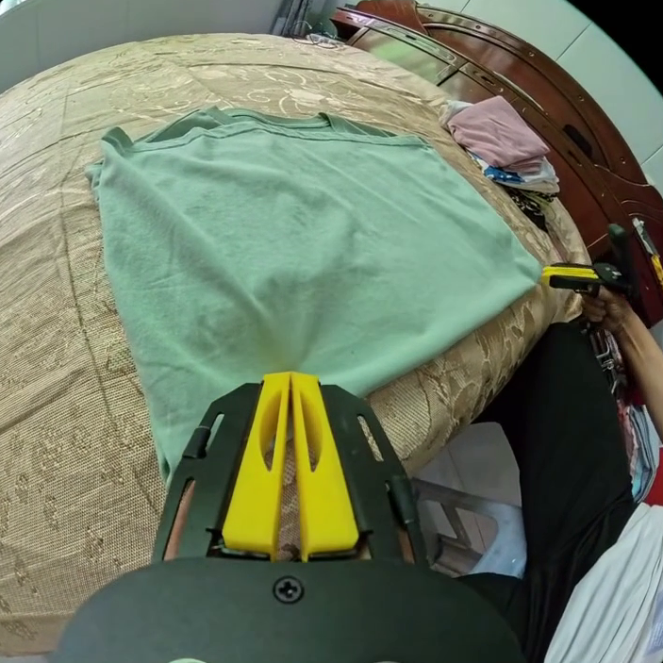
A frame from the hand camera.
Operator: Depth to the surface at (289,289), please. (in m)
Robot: 0.202 m
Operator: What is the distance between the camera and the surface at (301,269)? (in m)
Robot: 0.214 m
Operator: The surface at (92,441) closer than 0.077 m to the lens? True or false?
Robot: false
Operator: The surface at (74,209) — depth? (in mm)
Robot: 180 mm
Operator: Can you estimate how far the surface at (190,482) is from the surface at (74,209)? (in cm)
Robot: 30.7 cm
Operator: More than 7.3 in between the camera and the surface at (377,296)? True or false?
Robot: true
